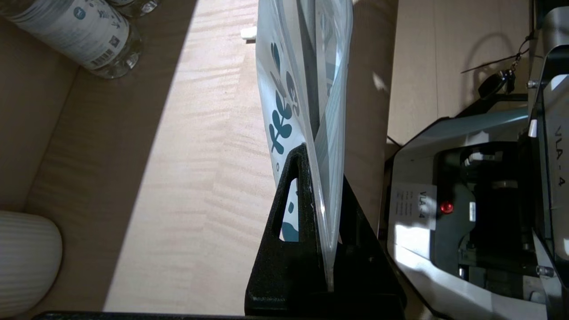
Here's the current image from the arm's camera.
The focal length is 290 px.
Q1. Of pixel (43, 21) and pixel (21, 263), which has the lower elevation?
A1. pixel (21, 263)

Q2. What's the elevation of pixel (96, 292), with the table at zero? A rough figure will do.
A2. 0 cm

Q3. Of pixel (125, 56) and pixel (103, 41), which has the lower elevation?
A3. pixel (125, 56)

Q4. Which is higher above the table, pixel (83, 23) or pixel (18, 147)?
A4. pixel (83, 23)

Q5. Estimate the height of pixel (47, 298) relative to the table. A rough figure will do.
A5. 0 cm

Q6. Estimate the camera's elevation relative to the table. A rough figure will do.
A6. 21 cm

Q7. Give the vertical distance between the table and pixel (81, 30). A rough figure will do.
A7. 6 cm

